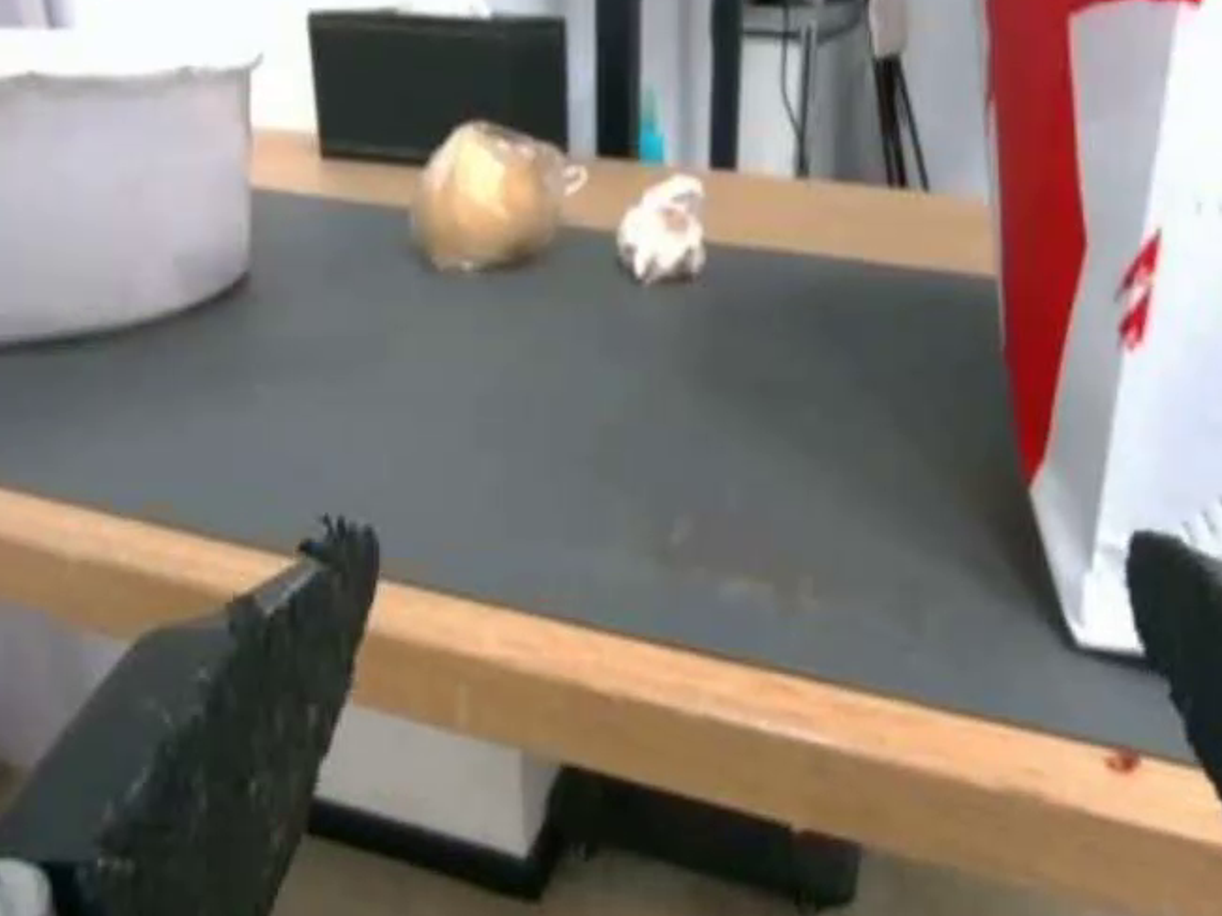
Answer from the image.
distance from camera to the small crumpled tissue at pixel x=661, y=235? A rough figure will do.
Maybe 55 centimeters.
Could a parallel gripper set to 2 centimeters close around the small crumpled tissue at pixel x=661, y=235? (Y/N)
N.
